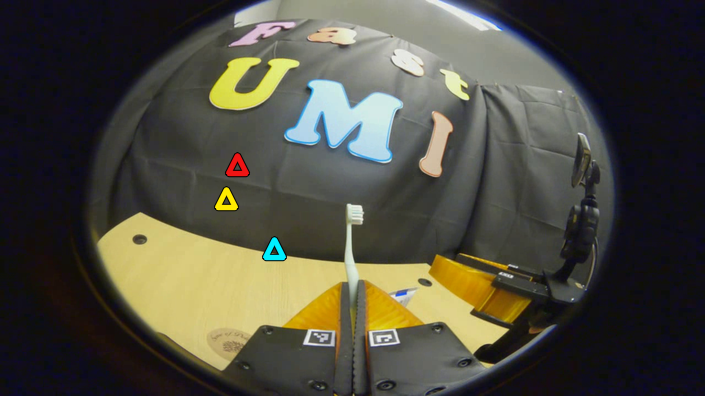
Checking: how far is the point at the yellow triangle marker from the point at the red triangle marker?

142 millimetres

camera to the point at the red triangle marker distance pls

515 millimetres

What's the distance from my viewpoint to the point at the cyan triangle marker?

599 millimetres

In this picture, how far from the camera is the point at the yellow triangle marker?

515 millimetres

